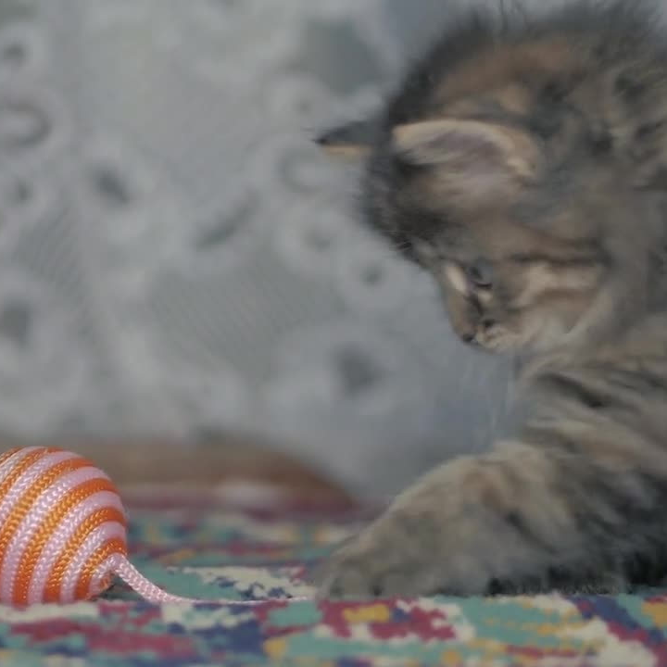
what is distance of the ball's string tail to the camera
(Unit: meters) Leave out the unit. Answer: 0.501
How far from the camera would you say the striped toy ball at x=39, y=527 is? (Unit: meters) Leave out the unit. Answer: 0.494
